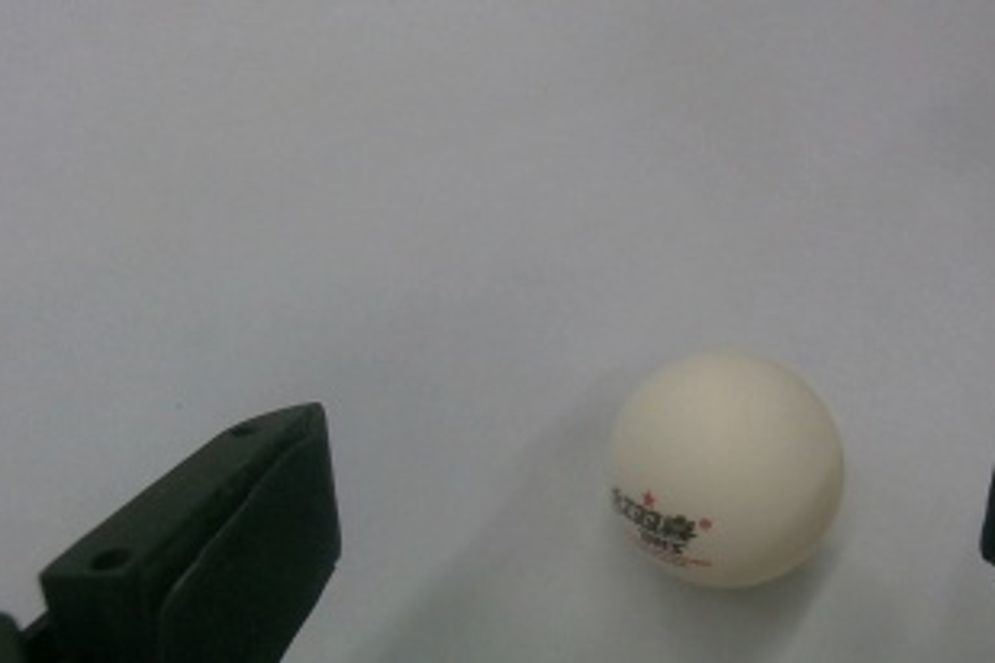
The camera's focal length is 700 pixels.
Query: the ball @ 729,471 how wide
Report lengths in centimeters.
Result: 3.7 centimeters
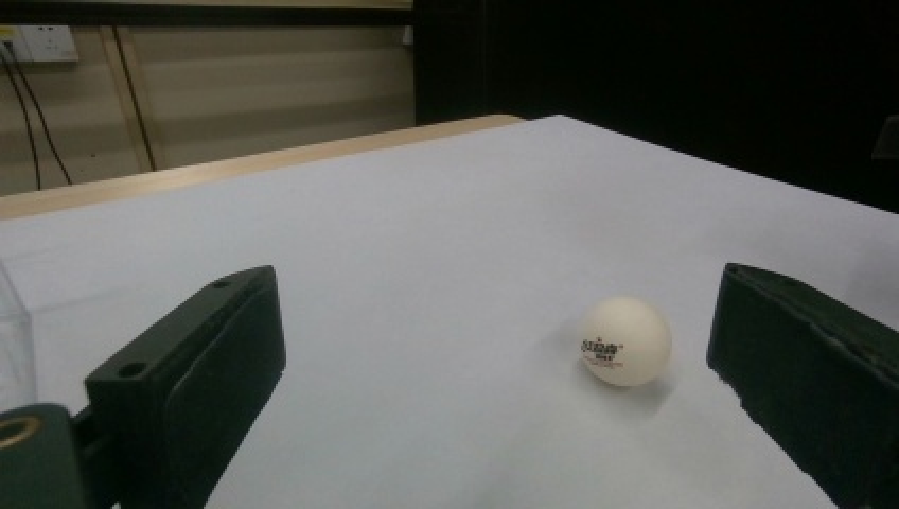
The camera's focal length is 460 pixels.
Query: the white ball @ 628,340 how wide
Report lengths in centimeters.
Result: 3.7 centimeters
